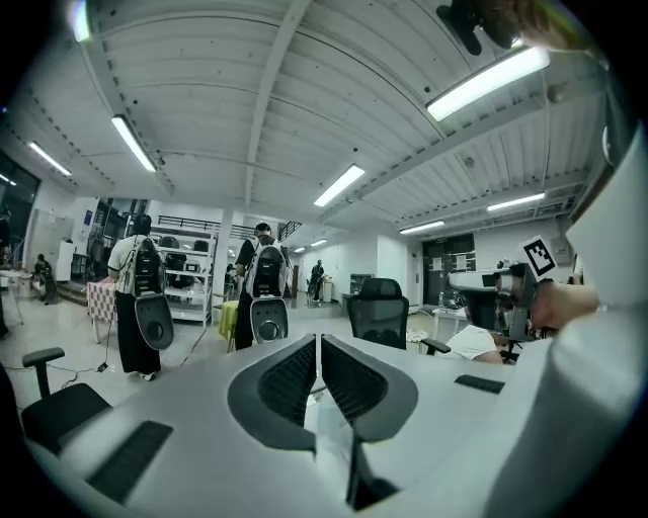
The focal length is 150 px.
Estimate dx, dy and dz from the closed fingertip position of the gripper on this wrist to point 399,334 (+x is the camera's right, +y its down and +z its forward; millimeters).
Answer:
(618, 539, 946)

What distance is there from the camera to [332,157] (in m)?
2.019

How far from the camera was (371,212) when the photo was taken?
11.854ft

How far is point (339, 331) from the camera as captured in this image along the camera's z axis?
3058 millimetres

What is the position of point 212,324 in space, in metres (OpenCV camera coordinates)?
(-2.168, 1.302, 2.555)

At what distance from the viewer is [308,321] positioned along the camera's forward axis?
3604mm

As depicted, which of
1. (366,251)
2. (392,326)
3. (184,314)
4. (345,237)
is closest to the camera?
(392,326)

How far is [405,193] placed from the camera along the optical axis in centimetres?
272.1

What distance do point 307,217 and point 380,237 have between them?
2079mm

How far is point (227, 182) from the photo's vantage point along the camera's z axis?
2.628 meters

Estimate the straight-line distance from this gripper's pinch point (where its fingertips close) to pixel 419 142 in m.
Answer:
2.474

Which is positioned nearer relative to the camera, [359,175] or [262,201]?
[359,175]

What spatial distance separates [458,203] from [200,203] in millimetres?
5931

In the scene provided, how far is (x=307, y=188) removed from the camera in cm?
290.2

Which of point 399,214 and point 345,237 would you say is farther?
point 345,237

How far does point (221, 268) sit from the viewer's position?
9.985ft

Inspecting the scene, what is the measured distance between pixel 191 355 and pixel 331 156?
3.353m

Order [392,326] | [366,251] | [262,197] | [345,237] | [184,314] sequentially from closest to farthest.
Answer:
[392,326] → [184,314] → [262,197] → [366,251] → [345,237]

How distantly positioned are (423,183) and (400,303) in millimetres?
2427

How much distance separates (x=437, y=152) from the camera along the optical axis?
141.3cm

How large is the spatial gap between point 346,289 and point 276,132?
4.341 metres

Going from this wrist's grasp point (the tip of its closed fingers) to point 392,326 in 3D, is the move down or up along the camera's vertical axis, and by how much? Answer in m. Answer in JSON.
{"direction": "down", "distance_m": 0.472}

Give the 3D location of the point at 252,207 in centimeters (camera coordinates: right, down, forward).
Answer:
(-164.4, -126.5, 343.6)

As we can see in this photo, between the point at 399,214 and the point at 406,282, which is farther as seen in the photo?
the point at 406,282

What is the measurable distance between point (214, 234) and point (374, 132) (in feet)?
10.393

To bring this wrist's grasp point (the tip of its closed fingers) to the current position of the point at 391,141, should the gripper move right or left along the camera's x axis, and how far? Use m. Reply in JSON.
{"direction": "right", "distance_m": 0.921}

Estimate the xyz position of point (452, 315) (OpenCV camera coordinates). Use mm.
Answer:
(1594, 673, 1445)
